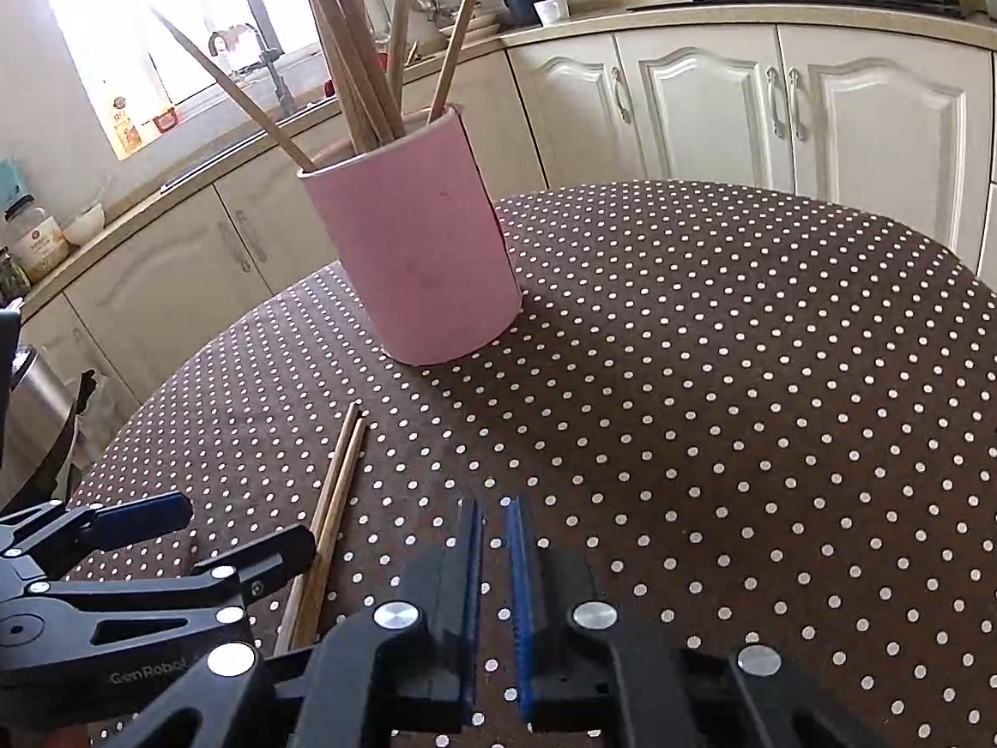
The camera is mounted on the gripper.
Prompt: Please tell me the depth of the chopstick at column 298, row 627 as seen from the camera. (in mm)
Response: 161 mm.

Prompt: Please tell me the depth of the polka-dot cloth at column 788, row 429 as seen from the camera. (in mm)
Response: 164 mm.

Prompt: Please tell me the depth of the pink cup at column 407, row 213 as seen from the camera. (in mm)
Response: 213 mm.

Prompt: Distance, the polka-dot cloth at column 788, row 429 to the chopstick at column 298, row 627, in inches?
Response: 7.2 in.

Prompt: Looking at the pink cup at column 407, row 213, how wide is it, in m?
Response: 0.075 m.

